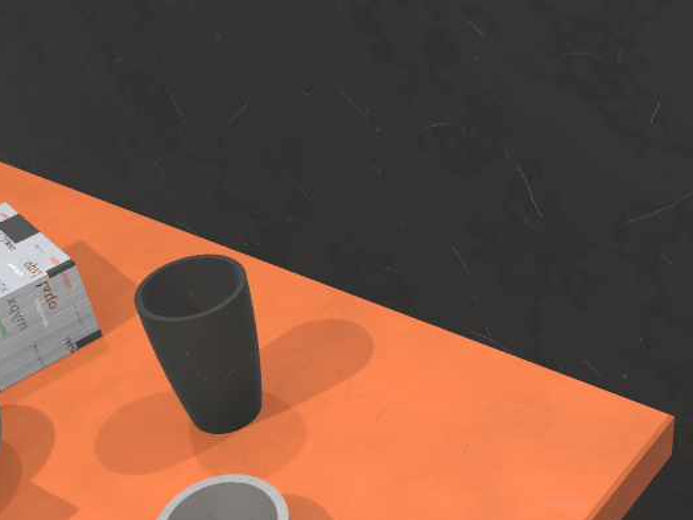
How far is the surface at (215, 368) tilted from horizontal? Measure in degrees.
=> 85
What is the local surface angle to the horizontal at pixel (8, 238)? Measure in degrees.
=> 0
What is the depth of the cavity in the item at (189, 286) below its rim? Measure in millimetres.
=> 79
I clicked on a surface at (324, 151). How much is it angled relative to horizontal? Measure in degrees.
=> 90
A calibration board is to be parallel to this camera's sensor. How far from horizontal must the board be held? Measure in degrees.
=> 57
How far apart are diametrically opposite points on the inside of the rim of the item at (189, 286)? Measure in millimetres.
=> 50
